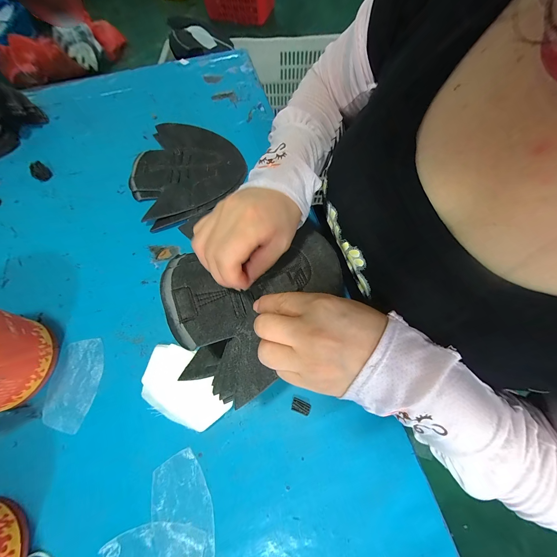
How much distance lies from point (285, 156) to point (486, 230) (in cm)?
17.4

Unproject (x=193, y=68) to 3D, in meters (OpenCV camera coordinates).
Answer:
(-0.166, -0.411, 0.469)

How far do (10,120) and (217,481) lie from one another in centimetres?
59.2

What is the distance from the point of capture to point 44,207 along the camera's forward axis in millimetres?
356

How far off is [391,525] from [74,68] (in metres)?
2.57

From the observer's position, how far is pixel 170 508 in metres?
0.23

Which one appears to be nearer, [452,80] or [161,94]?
[452,80]

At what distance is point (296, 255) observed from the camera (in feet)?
0.84

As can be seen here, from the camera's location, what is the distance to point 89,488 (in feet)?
0.77

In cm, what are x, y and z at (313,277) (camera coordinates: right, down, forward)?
(3.6, -0.1, 24.8)

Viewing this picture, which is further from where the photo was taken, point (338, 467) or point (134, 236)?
point (134, 236)

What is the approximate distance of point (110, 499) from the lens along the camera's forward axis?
0.755 feet

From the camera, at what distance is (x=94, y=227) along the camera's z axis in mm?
339

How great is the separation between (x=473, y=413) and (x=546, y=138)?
17.3 centimetres

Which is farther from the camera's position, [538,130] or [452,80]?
[452,80]

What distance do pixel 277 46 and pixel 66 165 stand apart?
2.319 ft

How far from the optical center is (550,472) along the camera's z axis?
170mm

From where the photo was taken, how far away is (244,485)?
23.6cm

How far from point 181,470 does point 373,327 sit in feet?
0.77

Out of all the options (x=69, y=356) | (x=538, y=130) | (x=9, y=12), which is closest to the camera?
(x=538, y=130)

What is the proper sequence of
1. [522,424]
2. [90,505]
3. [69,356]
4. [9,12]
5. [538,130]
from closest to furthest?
[538,130] < [522,424] < [90,505] < [69,356] < [9,12]

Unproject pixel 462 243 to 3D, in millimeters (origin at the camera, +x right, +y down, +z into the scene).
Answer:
(128, -24, 168)

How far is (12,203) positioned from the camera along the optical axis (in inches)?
14.16
